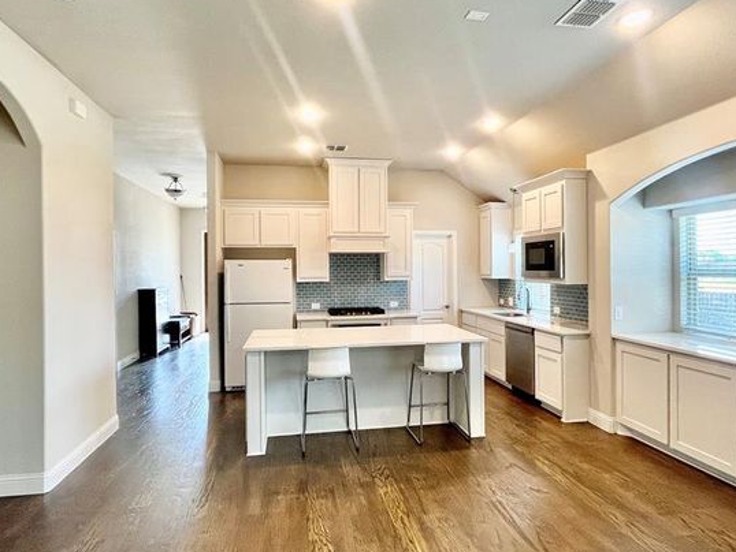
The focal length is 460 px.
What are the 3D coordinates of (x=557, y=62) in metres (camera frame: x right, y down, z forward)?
(1.31, -1.47, 3.13)

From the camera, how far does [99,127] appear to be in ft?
12.7

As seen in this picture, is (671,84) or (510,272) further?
(510,272)

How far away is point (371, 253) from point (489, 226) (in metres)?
1.71

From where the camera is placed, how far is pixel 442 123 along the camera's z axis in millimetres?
4500

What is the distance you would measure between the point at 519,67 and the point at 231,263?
3739mm

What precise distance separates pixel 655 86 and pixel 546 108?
0.99m

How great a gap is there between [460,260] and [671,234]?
285cm

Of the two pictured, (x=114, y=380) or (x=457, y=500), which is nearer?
(x=457, y=500)

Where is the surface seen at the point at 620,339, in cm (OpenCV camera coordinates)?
(220, 55, 399)

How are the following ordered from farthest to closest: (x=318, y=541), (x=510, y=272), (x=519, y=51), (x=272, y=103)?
(x=510, y=272)
(x=272, y=103)
(x=519, y=51)
(x=318, y=541)

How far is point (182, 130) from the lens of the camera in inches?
183

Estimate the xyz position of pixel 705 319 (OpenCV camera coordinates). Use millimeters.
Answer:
(2917, 374, 3960)

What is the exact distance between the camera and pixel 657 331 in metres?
4.18

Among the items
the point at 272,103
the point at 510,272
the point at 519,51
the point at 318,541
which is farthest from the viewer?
the point at 510,272

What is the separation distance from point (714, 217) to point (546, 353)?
6.09ft

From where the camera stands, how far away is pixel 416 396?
4313 mm

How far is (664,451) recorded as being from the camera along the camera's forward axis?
11.8 feet

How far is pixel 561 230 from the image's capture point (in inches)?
172

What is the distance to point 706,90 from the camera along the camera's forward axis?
9.63ft

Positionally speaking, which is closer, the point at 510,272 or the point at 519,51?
the point at 519,51

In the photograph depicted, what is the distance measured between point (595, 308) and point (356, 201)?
2.94 meters

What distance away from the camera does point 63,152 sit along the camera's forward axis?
324cm
